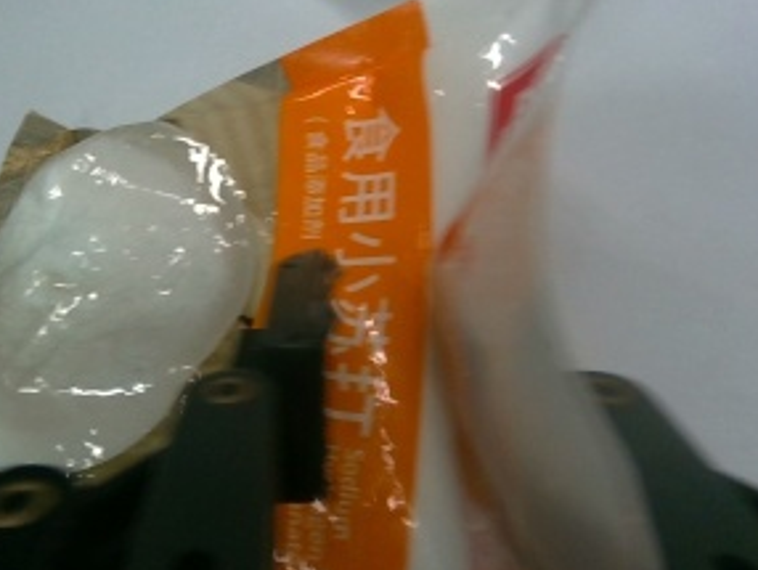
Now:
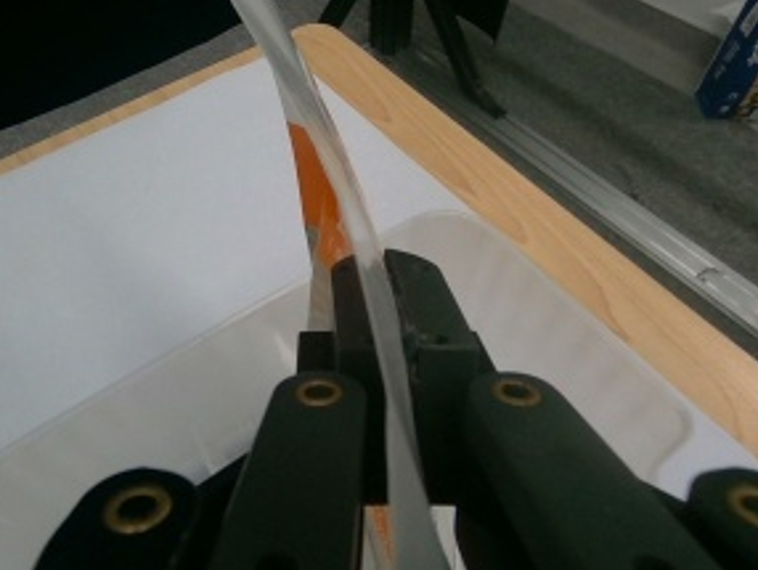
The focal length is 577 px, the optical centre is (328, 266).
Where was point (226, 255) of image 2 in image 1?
out of view
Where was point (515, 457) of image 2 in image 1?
on the gripper
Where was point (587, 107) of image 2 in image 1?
out of view
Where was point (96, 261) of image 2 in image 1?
out of view
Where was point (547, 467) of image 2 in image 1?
on the gripper
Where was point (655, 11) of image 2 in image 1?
out of view
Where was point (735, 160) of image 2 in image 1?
out of view
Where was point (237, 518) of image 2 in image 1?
on the gripper
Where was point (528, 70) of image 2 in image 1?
out of view
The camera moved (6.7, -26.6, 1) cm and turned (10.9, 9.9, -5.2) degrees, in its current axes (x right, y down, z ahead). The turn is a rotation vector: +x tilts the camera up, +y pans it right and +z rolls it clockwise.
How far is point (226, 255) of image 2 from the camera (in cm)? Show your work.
In image 1: out of view, so can't triangulate
Depth by eye ≈ 35.1 cm
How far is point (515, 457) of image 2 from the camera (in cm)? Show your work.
In image 1: it moves with the camera, so can't triangulate
Depth by eye ≈ 6.0 cm
